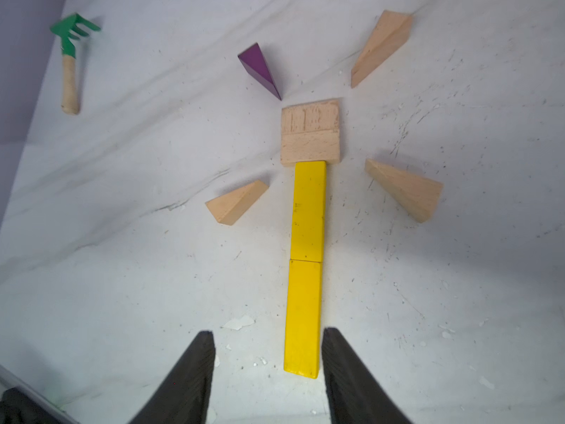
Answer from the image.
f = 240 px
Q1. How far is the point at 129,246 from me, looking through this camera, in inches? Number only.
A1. 12.1

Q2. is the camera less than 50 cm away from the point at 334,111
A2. Yes.

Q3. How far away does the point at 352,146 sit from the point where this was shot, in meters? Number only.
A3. 0.249

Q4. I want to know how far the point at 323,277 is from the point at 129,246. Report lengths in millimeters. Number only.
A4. 258

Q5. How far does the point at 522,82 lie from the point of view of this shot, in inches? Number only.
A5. 8.5

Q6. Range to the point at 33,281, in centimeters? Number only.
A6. 35.3

